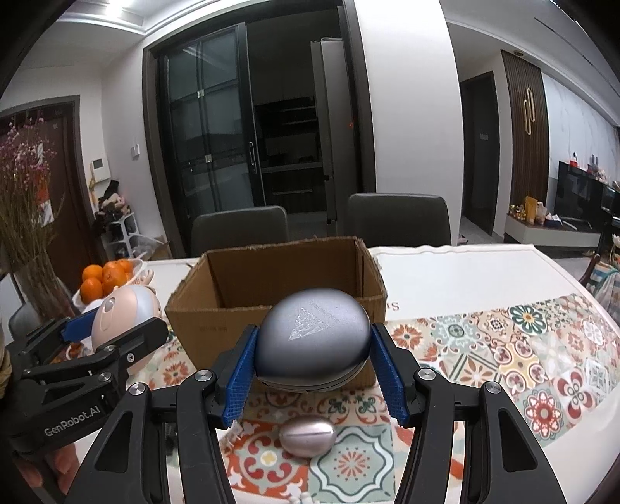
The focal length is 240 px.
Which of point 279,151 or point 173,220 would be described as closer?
point 173,220

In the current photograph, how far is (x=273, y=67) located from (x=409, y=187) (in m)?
2.694

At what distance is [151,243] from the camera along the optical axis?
59.38 inches

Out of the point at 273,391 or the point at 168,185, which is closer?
the point at 273,391

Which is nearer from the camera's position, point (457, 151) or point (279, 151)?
point (457, 151)

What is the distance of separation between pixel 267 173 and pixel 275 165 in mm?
165

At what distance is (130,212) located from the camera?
147.9 cm

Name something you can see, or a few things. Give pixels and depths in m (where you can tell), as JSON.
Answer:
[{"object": "patterned mat", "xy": [523, 365]}, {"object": "dark grey egg-shaped case", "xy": [312, 339], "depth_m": 0.097}, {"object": "silver-pink egg-shaped case", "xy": [308, 436], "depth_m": 0.200}]

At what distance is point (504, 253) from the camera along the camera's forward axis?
0.533 m

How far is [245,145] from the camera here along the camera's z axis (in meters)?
1.347

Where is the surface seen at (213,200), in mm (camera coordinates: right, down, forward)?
(-719, -481, 1570)

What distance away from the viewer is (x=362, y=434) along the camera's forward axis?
0.218 m

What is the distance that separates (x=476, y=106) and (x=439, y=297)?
128.06 inches

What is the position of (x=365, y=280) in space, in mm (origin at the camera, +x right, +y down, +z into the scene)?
(66, 17, 301)

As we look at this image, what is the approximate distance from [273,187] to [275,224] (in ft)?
8.921

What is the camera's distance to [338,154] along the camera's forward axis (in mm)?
1454

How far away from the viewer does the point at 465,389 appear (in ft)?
0.220

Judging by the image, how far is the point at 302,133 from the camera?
2.932m
